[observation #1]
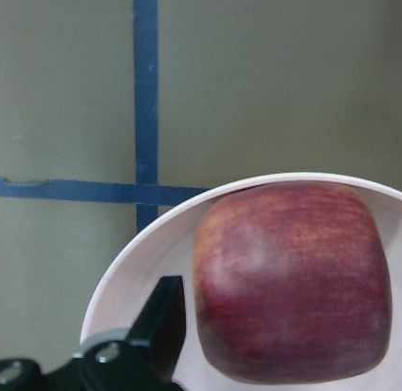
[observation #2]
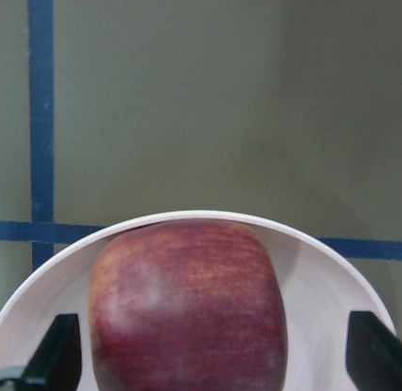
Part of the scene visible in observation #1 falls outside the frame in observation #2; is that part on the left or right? left
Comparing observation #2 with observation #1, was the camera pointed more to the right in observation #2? yes
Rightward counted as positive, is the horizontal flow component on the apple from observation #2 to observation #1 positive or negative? positive
